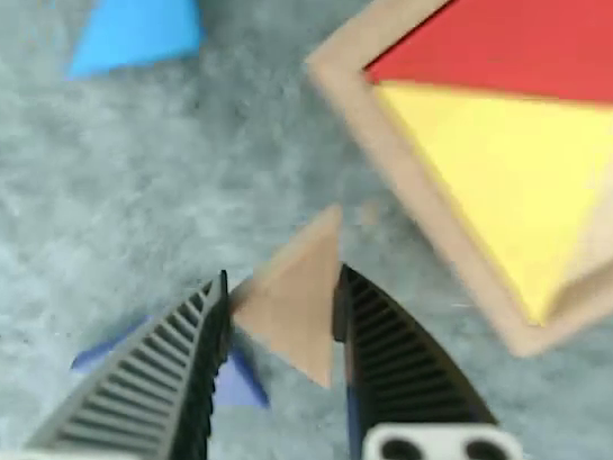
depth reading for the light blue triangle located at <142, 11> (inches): 4.5
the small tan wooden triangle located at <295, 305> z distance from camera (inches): 4.8
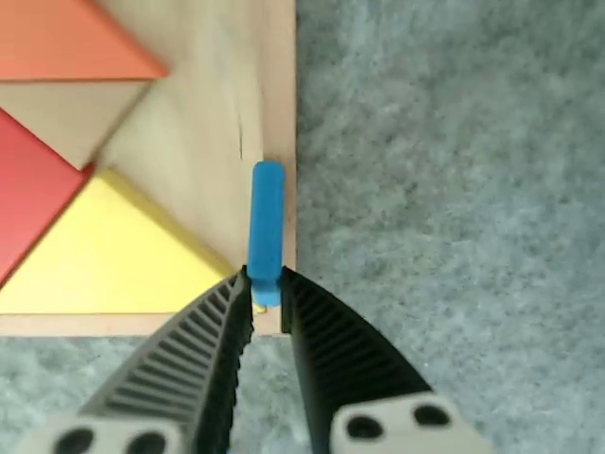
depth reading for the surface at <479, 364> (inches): 6.8
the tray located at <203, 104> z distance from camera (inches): 5.0
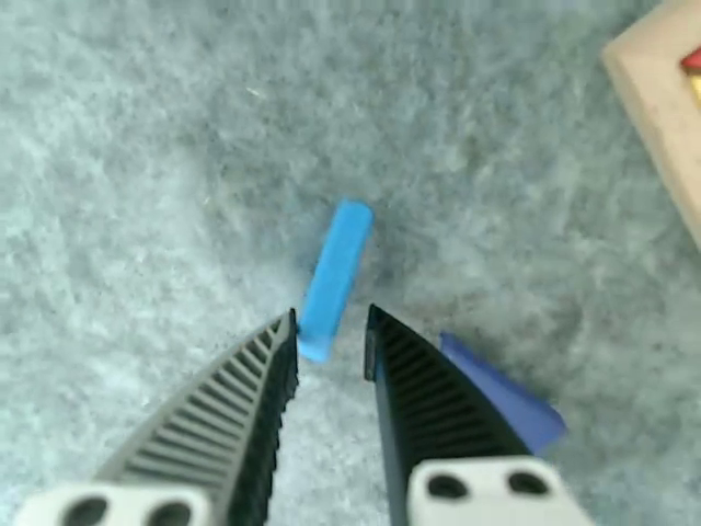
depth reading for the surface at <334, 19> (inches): 4.3
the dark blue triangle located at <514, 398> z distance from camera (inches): 5.6
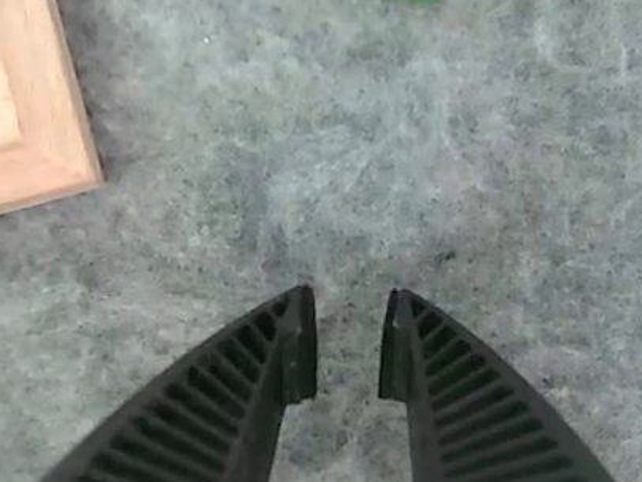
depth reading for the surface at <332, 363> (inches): 5.7
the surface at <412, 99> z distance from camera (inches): 5.9
